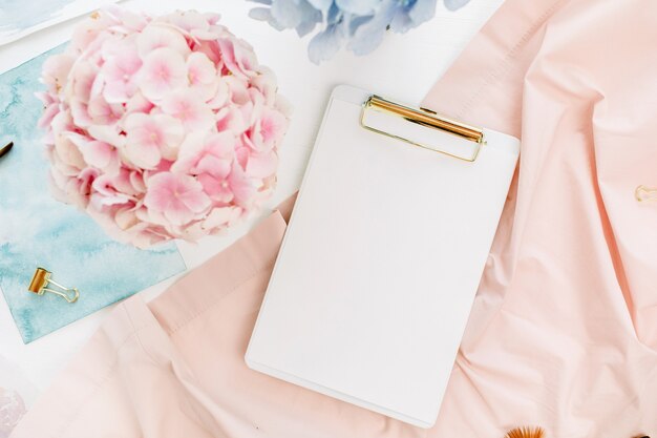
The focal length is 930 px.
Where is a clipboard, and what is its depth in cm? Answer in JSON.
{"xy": [384, 256], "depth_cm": 77.3}
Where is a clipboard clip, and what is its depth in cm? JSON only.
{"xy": [424, 122], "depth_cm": 75.2}
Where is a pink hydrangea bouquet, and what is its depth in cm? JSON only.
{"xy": [161, 126], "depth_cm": 56.5}
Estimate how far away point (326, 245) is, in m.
0.772
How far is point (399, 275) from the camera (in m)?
0.773
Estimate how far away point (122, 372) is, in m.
0.776
